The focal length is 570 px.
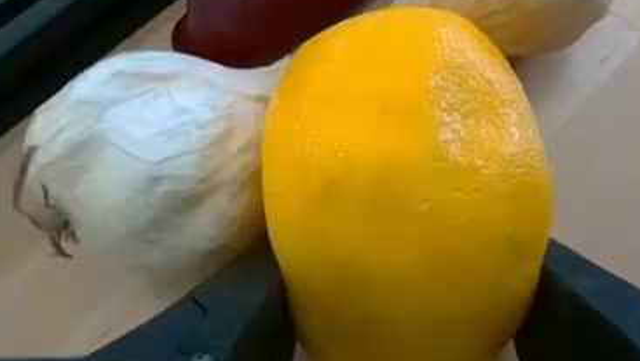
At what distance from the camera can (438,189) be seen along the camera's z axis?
0.252 ft

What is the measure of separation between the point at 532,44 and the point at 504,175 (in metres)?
0.053

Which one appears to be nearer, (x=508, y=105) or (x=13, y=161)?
(x=508, y=105)

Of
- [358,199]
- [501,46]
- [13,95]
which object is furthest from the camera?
[13,95]

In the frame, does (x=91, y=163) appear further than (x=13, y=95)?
No

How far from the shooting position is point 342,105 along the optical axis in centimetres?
8.2

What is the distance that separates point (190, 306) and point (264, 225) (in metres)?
0.028

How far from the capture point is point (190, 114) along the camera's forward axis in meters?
0.095

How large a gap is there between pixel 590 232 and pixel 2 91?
0.141 m

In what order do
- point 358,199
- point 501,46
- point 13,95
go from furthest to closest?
1. point 13,95
2. point 501,46
3. point 358,199

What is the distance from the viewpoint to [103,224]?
0.097 metres

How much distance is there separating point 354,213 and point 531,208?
1.00 inches

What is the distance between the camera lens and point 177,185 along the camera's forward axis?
0.092 metres

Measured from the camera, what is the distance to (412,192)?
0.253 feet

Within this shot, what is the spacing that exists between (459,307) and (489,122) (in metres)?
0.027

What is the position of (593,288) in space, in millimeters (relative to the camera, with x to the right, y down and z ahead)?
(38, 15, 77)

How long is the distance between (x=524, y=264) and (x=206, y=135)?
0.175 ft

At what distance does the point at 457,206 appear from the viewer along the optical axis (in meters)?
0.077

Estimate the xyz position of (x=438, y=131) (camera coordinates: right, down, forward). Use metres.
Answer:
(0.017, -0.007, 0.078)

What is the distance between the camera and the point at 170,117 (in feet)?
0.311

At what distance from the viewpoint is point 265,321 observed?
0.078 metres

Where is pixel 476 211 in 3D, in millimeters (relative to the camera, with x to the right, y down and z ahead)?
(22, 4, 77)
